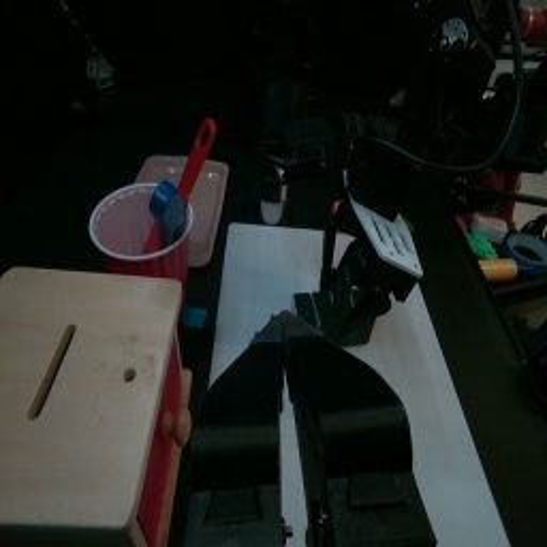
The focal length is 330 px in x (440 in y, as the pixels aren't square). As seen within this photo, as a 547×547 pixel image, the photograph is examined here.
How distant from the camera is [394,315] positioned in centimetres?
42.9

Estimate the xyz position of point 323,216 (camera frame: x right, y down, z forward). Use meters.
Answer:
(0.082, -0.073, 0.558)

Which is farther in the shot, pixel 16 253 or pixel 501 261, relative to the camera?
pixel 501 261

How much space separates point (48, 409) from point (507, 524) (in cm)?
36.5

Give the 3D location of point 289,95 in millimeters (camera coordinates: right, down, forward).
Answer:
(31, -284, 694)

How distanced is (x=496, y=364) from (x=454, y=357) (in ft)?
0.168

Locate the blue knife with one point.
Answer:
[163, 208]

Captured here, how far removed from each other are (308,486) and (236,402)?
0.041m

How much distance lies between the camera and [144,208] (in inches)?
14.41

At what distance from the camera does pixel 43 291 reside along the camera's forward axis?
0.827 ft

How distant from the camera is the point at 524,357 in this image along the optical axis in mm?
395

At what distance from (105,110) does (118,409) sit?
747mm

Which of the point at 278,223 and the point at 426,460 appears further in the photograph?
the point at 278,223

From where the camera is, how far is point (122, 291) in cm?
25.8

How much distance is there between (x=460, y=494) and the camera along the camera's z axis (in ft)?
0.973

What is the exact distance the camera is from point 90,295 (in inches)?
9.94

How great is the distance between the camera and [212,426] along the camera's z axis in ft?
0.236

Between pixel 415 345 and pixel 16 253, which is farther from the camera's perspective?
pixel 16 253
